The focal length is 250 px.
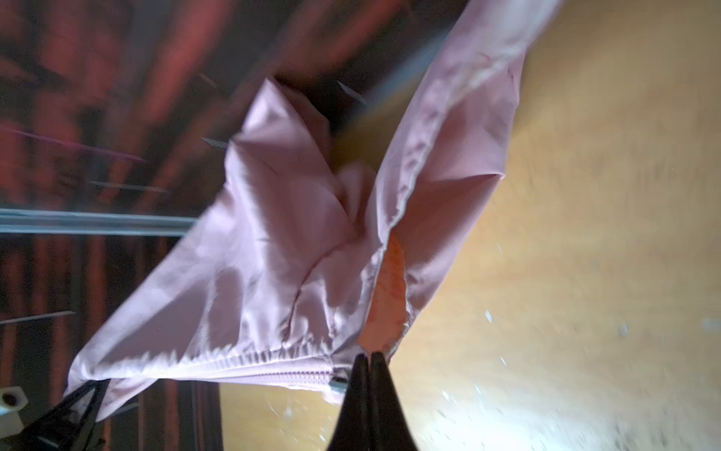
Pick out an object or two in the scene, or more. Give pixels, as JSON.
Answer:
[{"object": "zipper teeth", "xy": [296, 371]}]

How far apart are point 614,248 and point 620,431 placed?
0.151m

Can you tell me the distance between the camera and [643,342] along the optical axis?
0.215m

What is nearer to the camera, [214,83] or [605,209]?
[605,209]

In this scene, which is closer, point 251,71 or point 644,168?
point 644,168

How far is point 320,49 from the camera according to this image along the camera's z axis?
0.321 m

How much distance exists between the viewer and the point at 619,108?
0.228 metres

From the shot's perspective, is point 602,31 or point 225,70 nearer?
point 602,31

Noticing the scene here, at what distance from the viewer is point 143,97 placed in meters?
0.323

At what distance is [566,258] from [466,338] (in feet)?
0.443

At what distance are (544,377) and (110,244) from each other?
0.946 metres

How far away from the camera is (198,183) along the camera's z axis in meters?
0.580

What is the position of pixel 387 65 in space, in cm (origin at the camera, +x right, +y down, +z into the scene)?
(3.0, -22.0, 37.4)

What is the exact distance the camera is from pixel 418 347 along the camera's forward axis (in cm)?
33.8

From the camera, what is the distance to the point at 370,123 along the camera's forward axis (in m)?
0.401

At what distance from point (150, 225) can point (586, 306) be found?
3.141 ft

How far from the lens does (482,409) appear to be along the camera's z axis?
0.289 metres

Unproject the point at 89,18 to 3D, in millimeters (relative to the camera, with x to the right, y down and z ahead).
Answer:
(-256, -176, 232)
